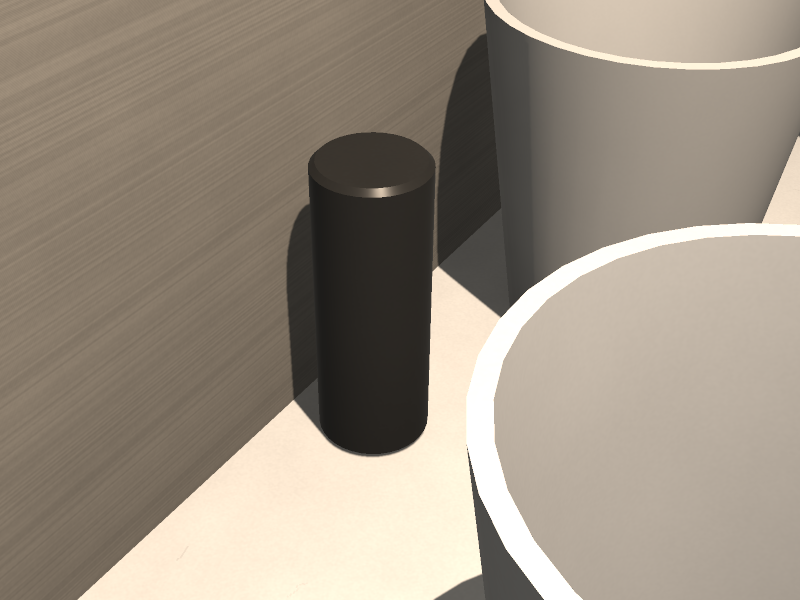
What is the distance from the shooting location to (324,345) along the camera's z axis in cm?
23.7

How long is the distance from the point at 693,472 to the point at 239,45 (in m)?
0.111

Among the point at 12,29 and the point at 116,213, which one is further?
the point at 116,213

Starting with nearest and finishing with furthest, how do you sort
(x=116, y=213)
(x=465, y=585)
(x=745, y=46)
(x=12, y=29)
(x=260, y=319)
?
1. (x=12, y=29)
2. (x=116, y=213)
3. (x=465, y=585)
4. (x=260, y=319)
5. (x=745, y=46)

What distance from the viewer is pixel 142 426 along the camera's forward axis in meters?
0.217

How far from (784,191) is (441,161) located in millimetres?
124

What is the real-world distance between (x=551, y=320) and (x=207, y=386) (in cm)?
11.1

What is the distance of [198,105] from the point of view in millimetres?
199

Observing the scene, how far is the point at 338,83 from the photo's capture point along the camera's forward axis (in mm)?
237

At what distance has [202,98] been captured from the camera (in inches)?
7.86

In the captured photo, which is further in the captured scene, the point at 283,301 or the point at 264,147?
the point at 283,301

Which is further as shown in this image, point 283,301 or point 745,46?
point 745,46

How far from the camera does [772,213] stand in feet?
1.105

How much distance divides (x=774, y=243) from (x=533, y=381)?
40 mm

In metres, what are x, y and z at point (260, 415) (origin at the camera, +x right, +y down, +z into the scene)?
(-0.032, 0.027, 0.255)

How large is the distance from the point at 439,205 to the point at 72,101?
141 millimetres

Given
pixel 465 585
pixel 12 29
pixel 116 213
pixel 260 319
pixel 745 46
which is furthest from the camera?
pixel 745 46

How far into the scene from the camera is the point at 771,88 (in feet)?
0.724

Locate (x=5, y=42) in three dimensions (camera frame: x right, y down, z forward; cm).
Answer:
(-5.7, -3.7, 15.8)

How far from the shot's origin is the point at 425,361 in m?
0.243

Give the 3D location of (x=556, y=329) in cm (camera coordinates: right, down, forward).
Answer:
(2.0, 0.4, 14.1)

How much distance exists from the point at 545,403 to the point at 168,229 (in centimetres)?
9.0

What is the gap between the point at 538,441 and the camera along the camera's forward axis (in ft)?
0.475
